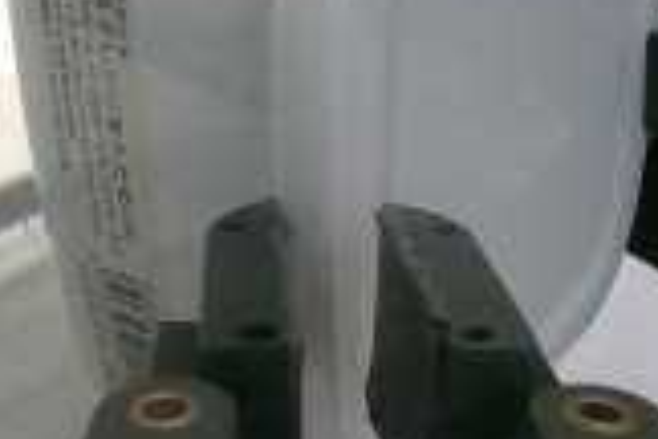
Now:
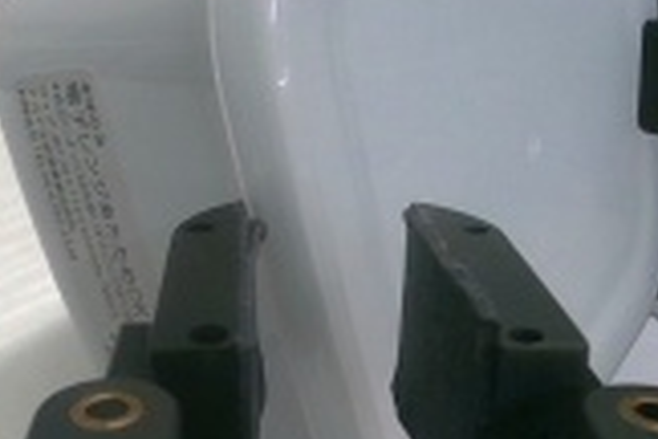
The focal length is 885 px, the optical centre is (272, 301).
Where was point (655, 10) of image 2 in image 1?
moved
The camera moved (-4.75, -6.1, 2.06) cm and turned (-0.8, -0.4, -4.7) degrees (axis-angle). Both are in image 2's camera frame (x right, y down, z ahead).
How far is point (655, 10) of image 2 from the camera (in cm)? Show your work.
In image 1: it moved, so can't triangulate
Depth by eye ≈ 19.8 cm
